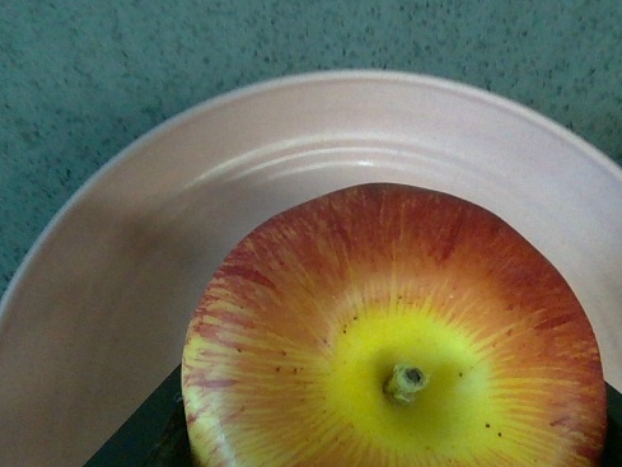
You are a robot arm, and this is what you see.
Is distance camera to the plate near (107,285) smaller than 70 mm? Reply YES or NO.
NO.
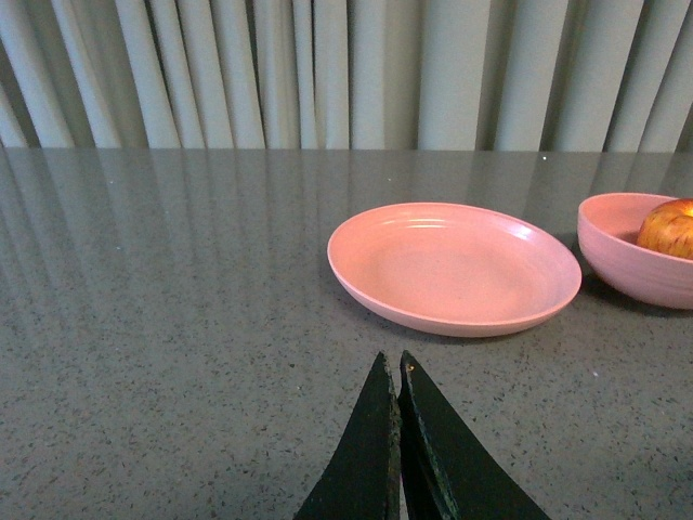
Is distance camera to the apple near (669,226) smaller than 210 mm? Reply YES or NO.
NO.
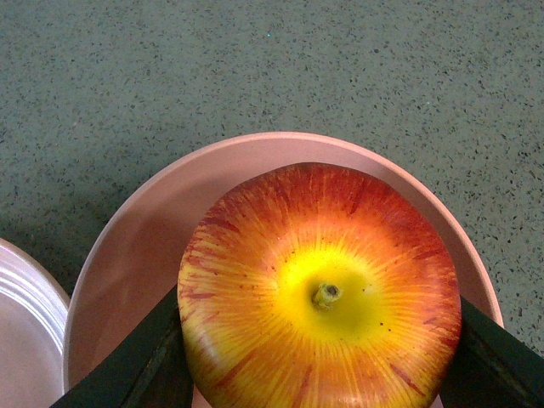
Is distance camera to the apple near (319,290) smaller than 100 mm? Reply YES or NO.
YES.
